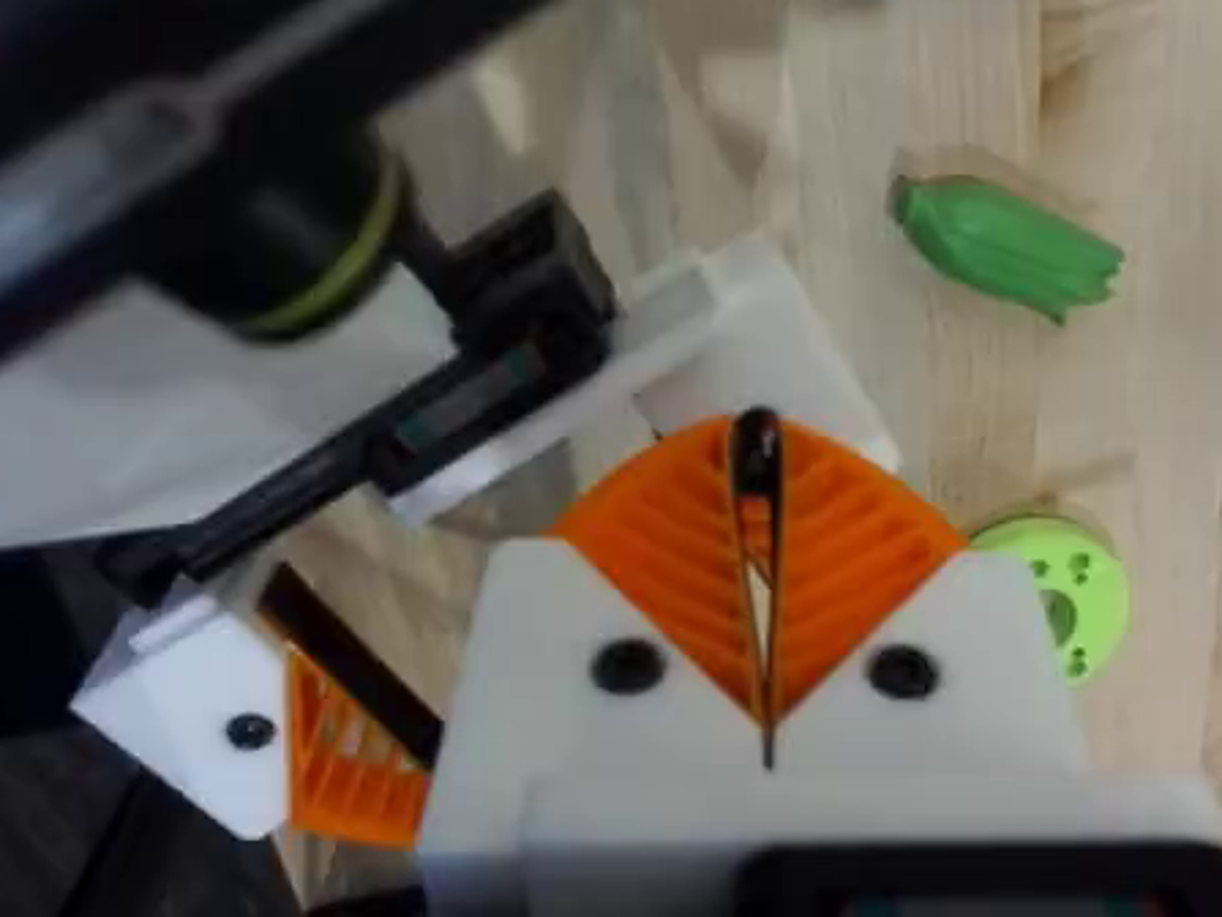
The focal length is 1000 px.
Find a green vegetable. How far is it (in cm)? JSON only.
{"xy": [986, 236], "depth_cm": 35.1}
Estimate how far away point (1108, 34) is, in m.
0.36
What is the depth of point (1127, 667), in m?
0.48
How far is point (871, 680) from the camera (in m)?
0.14
